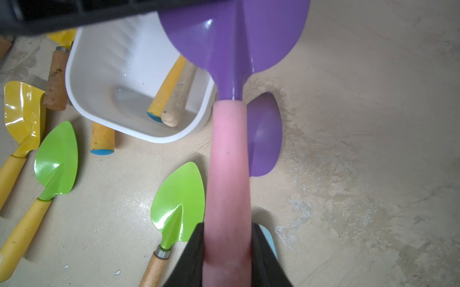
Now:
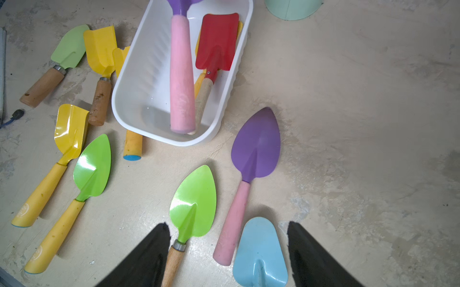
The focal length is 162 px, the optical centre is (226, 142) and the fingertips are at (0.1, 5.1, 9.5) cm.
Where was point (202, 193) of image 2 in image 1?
[189, 193]
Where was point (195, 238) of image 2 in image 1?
[181, 242]
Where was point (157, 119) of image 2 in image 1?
[133, 103]
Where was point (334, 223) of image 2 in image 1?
[337, 229]
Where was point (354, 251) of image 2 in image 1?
[357, 258]
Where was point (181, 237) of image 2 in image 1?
[164, 243]
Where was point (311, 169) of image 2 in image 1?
[316, 168]
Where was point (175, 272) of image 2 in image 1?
[158, 282]
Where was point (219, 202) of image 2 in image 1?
[208, 203]
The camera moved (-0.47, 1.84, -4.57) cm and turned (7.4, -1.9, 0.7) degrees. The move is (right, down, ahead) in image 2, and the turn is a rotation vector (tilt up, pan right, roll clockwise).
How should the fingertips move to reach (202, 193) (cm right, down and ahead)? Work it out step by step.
Same point in image 1: (189, 193)
Lens distortion: small
Without the rotation = (189, 193) rotated by (-7.4, 1.9, -0.7) degrees = (194, 217)
Parallax in y = 217 - 193 = 24 px
Pixels from centre = 217 - 142 = 75 px
Depth = (focal length * move down - pixels from centre * move ahead) / parallax = (162 * 1.84 - 75 * (-4.57)) / 24 = (298.08 - (-342.75)) / 24 = 640.83 / 24 = 26.7 cm
Right of the camera: about -4.0 cm
Down from the camera: about 7.9 cm
Offset = (right, down, depth) - fingertips = (-4.0, 7.9, 26.7) - (0.1, 5.1, 9.5) = (-4.1, 2.8, 17.2) cm
If I closed now, would that point be between the fingertips? no
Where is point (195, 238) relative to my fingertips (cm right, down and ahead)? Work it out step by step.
Same point in image 1: (181, 242)
Lens distortion: small
Without the rotation = (181, 242) rotated by (-7.4, 1.9, -0.7) degrees = (184, 273)
Parallax in y = 273 - 238 = 35 px
Pixels from centre = 273 - 142 = 131 px
Depth = (focal length * move down - pixels from centre * move ahead) / parallax = (162 * 1.84 - 131 * (-4.57)) / 35 = (298.08 - (-598.67)) / 35 = 896.75 / 35 = 25.6 cm
Right of the camera: about -4.9 cm
Down from the camera: about 14.2 cm
Offset = (right, down, depth) - fingertips = (-4.9, 14.2, 25.6) - (0.1, 5.1, 9.5) = (-5.0, 9.1, 16.1) cm
If I closed now, would that point be between the fingertips? no
